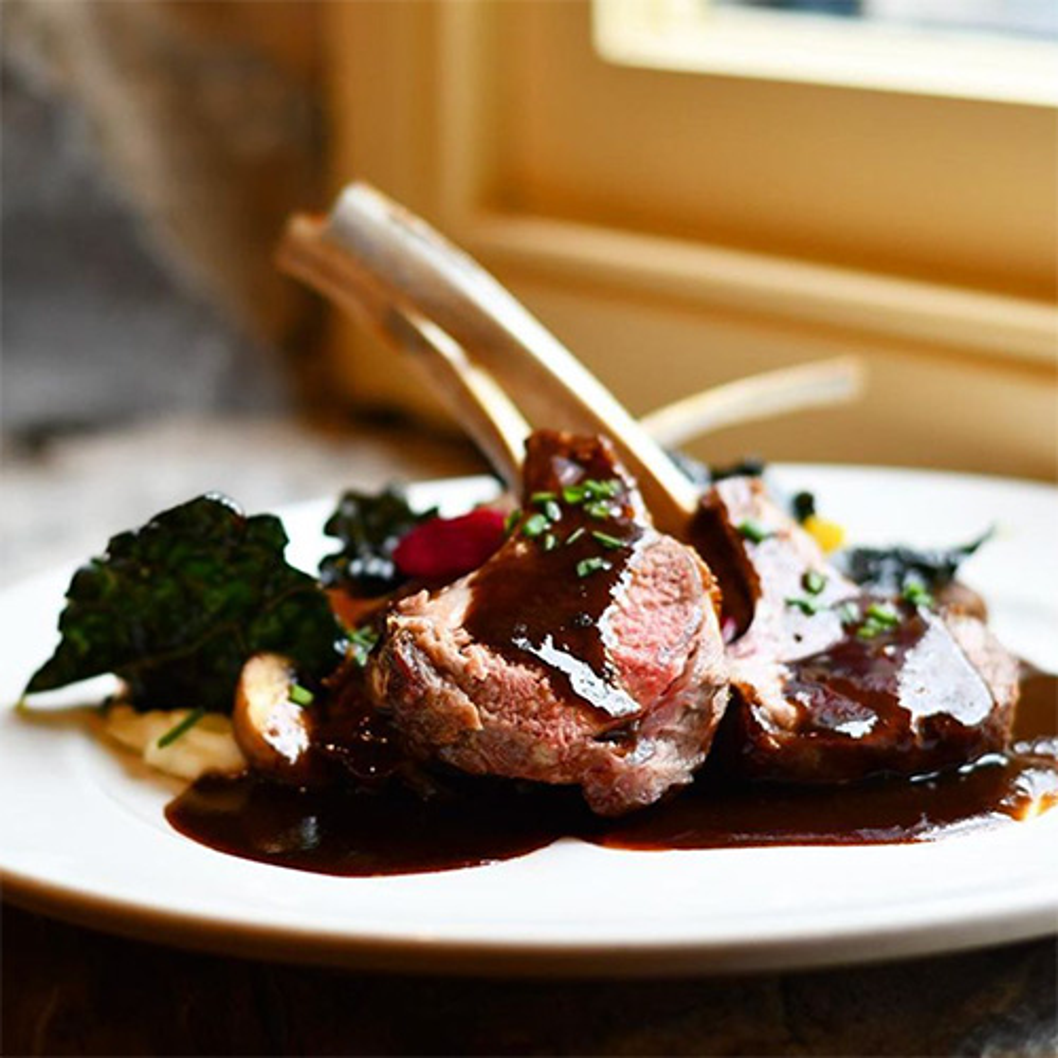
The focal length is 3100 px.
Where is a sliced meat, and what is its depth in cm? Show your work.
Position in the image: (566, 644)
Edges: (464, 767), (654, 534)
Size in pixels = √((654 − 464)² + (767 − 534)²) = 301 px
True size ≈ 5.5 cm
Distance = focal length × true size / size in pixels = 3100 × 5.5 / 301 = 56.6 cm
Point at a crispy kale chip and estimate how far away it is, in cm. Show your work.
Position in the image: (191, 610)
Edges: (64, 631), (318, 589)
Size in pixels = √((318 − 64)² + (631 − 589)²) = 257 px
True size ≈ 5.1 cm
Distance = focal length × true size / size in pixels = 3100 × 5.1 / 257 = 61.5 cm
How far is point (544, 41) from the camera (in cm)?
88.9
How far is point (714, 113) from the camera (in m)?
0.85
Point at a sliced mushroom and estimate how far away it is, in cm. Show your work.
Position in the image: (274, 722)
Edges: (254, 654), (290, 781)
Size in pixels = √((290 − 254)² + (781 − 654)²) = 132 px
True size ≈ 2.5 cm
Distance = focal length × true size / size in pixels = 3100 × 2.5 / 132 = 58.7 cm
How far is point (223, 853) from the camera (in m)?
0.56
